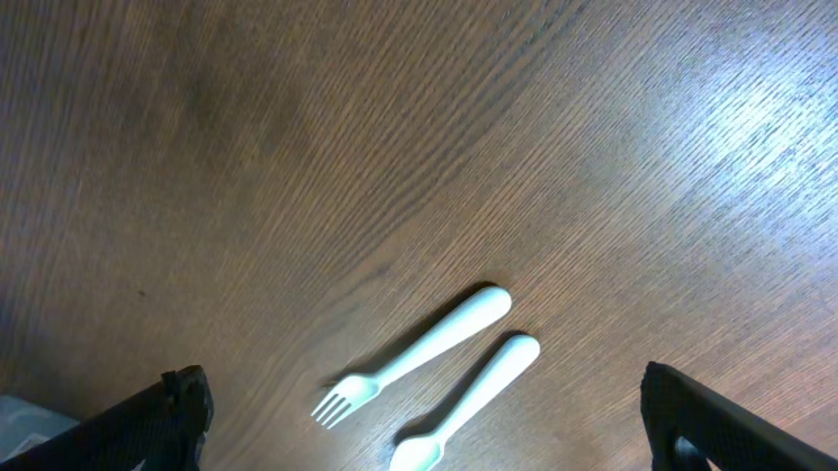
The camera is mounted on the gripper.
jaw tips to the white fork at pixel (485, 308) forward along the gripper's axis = 134 mm.
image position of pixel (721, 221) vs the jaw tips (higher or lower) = Higher.
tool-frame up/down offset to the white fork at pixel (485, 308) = Down 70 mm.
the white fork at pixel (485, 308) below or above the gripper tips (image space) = Above.
